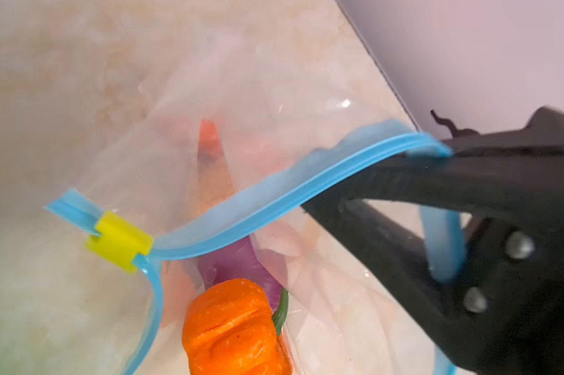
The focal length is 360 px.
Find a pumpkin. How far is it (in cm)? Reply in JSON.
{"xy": [240, 364], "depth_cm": 18.9}
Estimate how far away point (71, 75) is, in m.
0.317
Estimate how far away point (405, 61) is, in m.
0.572
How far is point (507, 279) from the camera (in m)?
0.102
